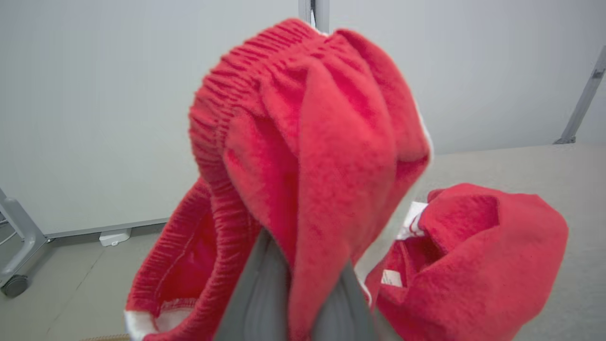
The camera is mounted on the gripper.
<question>depth check: the surface at (129, 67) vs the red shirt at pixel (473, 255), which is farther</question>
<answer>The surface at (129, 67)</answer>
<question>Could you estimate how far the surface at (427, 59) is from the camera?</question>
<answer>68.3 centimeters</answer>
<question>What distance is the surface at (324, 24) from the camera at?</question>
<answer>59.5 centimeters</answer>
<question>Distance of the surface at (478, 204) from the lens?</question>
<answer>20.8 centimeters</answer>
<question>The surface at (461, 203) is how far from the camera?</question>
<answer>22.0 centimeters</answer>
